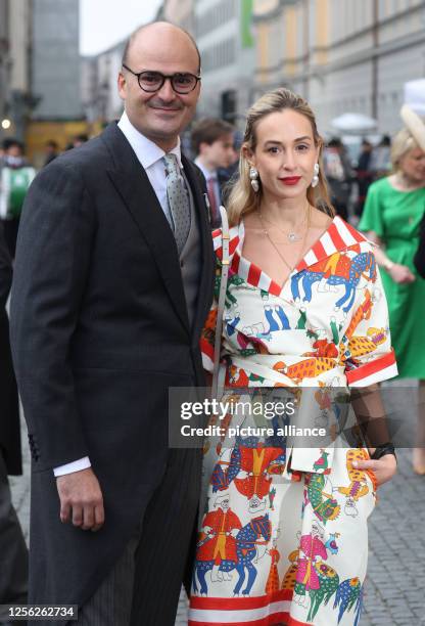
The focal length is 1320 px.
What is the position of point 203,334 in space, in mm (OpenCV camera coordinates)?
(-23, 58, 3473)

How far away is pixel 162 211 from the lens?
10.3 feet

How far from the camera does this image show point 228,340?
3461mm

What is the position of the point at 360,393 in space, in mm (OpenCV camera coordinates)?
(391, 212, 3502)

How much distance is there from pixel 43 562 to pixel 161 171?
975 millimetres

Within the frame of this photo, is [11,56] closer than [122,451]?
No

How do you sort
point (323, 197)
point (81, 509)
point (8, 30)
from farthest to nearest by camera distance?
1. point (8, 30)
2. point (323, 197)
3. point (81, 509)

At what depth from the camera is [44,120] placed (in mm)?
68562

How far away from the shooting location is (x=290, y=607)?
3.38 metres

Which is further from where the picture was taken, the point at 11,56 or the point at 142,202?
the point at 11,56

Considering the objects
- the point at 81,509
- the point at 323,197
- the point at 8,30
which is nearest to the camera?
the point at 81,509

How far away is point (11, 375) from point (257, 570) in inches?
49.4

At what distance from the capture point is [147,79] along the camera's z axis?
10.4 ft

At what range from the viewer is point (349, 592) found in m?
3.33

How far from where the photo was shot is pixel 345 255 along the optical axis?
3479 millimetres

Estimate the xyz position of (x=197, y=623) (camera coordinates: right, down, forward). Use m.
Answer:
(-0.04, 0.79, 3.37)

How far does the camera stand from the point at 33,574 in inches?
125

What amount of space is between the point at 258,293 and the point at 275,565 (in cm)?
70

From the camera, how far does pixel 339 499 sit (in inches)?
131

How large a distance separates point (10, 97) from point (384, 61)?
15.0 m

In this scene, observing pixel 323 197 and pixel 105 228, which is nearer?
pixel 105 228

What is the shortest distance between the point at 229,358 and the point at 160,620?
0.71m

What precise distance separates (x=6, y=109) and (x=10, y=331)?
42.0 meters
